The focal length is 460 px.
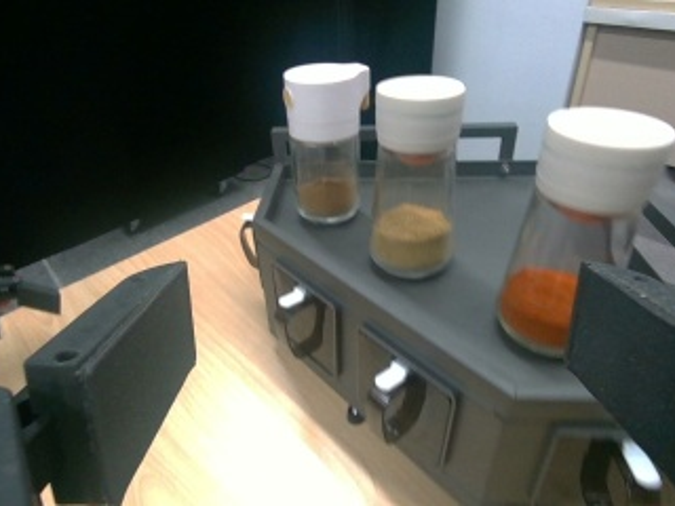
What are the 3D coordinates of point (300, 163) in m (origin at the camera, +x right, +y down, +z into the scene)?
(-0.031, -0.075, 0.386)

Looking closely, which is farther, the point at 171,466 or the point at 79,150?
the point at 79,150

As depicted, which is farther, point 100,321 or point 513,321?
point 513,321

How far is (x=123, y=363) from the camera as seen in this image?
0.236 feet

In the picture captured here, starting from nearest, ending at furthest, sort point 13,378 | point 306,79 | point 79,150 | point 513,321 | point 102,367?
point 102,367
point 513,321
point 306,79
point 13,378
point 79,150

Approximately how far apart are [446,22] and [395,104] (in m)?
1.84

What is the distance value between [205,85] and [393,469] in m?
1.62

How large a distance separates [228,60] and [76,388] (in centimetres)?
180.8

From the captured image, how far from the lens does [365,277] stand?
0.35 meters

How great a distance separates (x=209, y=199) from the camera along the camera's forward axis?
1.94 m

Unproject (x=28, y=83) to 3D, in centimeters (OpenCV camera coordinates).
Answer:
(-88.1, -48.5, 130.6)

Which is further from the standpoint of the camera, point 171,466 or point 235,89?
point 235,89

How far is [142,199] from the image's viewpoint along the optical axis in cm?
171.2

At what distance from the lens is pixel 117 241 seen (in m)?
1.79

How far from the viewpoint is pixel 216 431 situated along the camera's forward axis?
0.39 metres

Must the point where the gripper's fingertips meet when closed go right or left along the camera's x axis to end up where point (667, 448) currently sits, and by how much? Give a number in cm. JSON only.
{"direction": "right", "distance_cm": 4.5}

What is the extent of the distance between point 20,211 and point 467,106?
67.19 inches

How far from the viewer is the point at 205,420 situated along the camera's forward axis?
400mm

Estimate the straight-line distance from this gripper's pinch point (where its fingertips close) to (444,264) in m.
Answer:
0.25

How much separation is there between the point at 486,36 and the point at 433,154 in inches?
68.20

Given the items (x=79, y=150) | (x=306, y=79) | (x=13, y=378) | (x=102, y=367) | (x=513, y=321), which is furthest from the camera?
(x=79, y=150)

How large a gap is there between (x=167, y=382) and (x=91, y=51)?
5.270 feet

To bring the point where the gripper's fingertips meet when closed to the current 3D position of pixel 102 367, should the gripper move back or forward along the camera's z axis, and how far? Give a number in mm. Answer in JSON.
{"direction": "back", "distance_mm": 46}

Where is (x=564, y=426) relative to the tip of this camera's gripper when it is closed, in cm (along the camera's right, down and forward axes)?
(10.6, 8.2, 11.9)

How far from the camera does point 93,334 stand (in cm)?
7.0

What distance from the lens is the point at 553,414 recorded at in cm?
22.9

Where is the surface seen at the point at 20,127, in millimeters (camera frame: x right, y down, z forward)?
(-928, -368, 1340)
